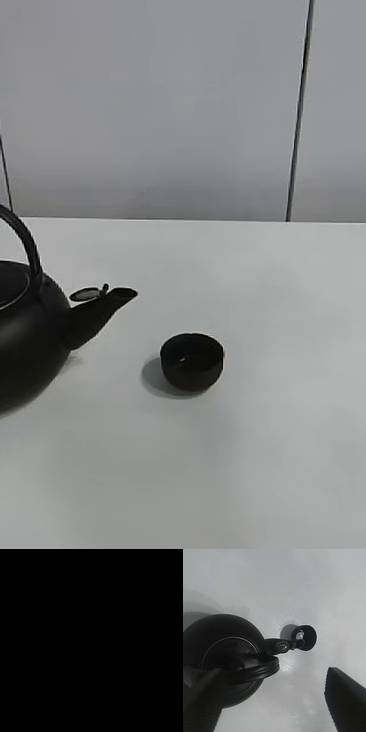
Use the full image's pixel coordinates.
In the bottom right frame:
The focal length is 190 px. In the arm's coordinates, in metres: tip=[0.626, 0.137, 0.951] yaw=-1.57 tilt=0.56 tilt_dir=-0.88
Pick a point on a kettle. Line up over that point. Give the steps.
Kettle: pixel (218, 659)
Spot straight below the gripper: (230, 657)
Offset right in the image ≈ -0.013 m
Offset up in the image ≈ -0.002 m
Image right, in the arm's axes = (cos(yaw), sin(yaw)) = (cos(-1.57), sin(-1.57)) = (0.001, -1.000)
Image up, in the arm's axes = (-sin(yaw), cos(yaw)) = (1.000, 0.001)
Move = offset right * image right + offset up * image up = -0.013 * (0.001, -1.000) + (-0.002) * (1.000, 0.001) = (-0.002, 0.013) m
Goal = tip + move = (0.626, 0.137) + (-0.002, 0.013) = (0.624, 0.150) m
Length of the move = sqrt((-0.002)^2 + 0.013^2) = 0.013 m
Lined up before moving (within 0.02 m)? 0.013 < 0.02, so yes
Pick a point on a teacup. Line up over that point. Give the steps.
Teacup: pixel (306, 638)
Spot straight below the gripper: (230, 657)
Offset right in the image ≈ 0.164 m
Offset up in the image ≈ 0.019 m
Image right, in the arm's axes = (cos(yaw), sin(yaw)) = (cos(-1.57), sin(-1.57)) = (0.001, -1.000)
Image up, in the arm's axes = (-sin(yaw), cos(yaw)) = (1.000, 0.001)
Move = offset right * image right + offset up * image up = 0.164 * (0.001, -1.000) + 0.019 * (1.000, 0.001) = (0.019, -0.164) m
Goal = tip + move = (0.626, 0.137) + (0.019, -0.164) = (0.645, -0.027) m
Length of the move = sqrt(0.019^2 + (-0.164)^2) = 0.165 m
Lined up before moving (within 0.02 m)? 0.165 >= 0.02, so no
